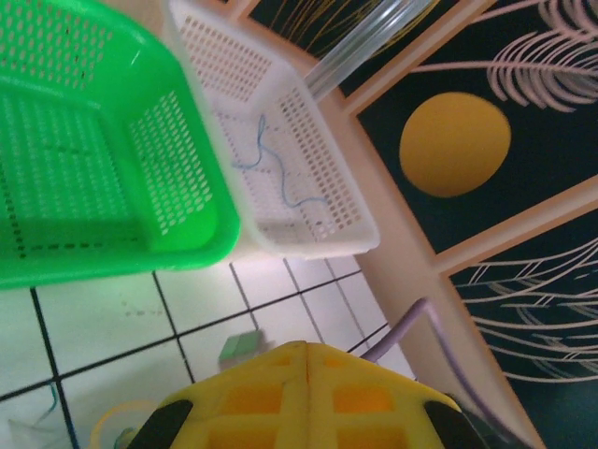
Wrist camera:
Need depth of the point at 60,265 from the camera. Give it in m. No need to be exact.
Looks like 0.20 meters.
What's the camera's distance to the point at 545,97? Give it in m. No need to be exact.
Roughly 0.55 meters.
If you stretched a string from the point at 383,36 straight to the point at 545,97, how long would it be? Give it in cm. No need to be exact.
Roughly 29 centimeters in a straight line.
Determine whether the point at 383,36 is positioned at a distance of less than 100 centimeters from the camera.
Yes
